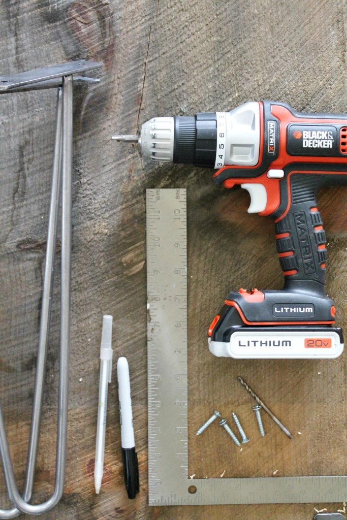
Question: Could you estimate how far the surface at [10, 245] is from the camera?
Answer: 0.534 meters

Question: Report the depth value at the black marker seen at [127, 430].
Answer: 0.529 meters

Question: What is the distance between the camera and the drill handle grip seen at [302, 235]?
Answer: 0.502 meters

